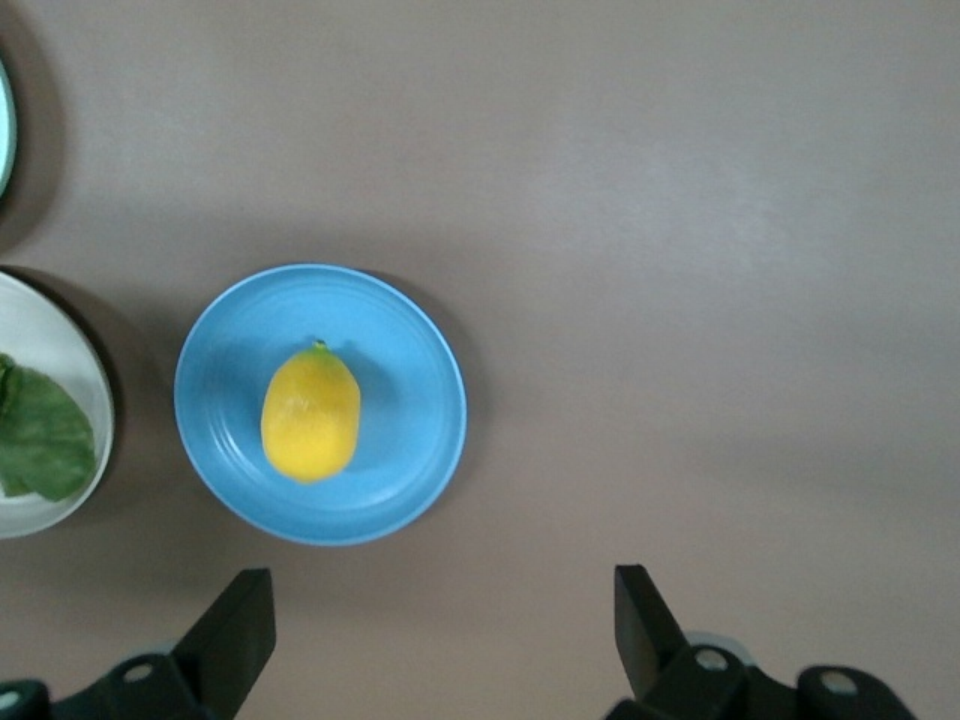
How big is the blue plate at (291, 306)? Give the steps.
Actual size ≈ 19.8 cm
Edges: (216, 299), (424, 508)
Size in the image = √((424 − 216)² + (508 − 299)²) = 295 px
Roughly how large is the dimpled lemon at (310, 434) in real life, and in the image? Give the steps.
Actual size ≈ 8.5 cm
Edges: (310, 348), (310, 482)
Size in the image = 482 − 348 = 134 px
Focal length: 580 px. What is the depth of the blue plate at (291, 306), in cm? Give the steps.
Distance from the camera = focal length × actual size / size in the image = 580 × 19.8 / 295 = 38.9 cm
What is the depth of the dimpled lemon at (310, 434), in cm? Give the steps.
Distance from the camera = focal length × actual size / size in the image = 580 × 8.5 / 134 = 36.8 cm
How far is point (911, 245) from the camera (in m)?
0.38
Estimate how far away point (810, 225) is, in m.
0.38
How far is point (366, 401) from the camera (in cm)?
40.7
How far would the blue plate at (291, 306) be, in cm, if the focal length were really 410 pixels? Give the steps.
Distance from the camera = focal length × actual size / size in the image = 410 × 19.8 / 295 = 27.5 cm
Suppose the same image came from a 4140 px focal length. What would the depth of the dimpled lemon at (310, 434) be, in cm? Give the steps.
Distance from the camera = focal length × actual size / size in the image = 4140 × 8.5 / 134 = 262.6 cm
